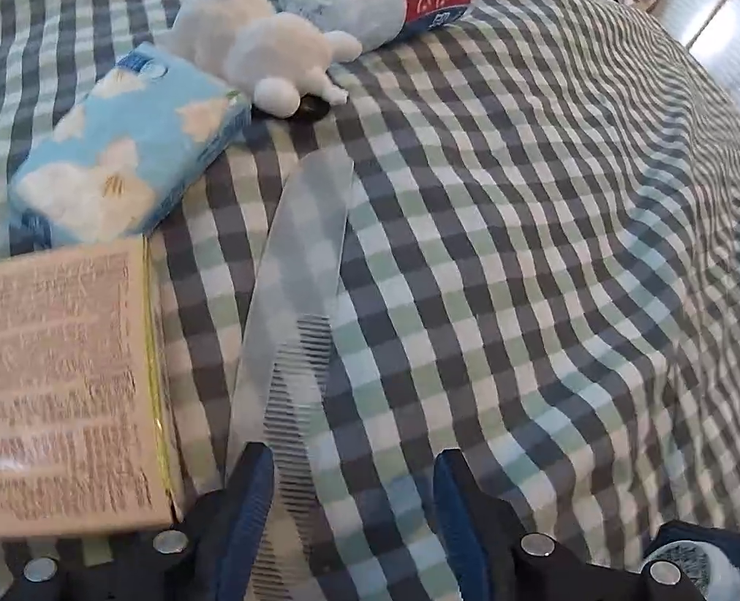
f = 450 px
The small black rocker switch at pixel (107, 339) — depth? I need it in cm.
Not found
What's the distance to the white plush toy from the camera position? I need it in cm.
13.6
At which pixel can you see the beige printed box, and how far away, in cm?
(4, 387), 7.2 cm
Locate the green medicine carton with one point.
Can't see any green medicine carton
Give the pixel coordinates of the blue tissue pack.
(128, 164)
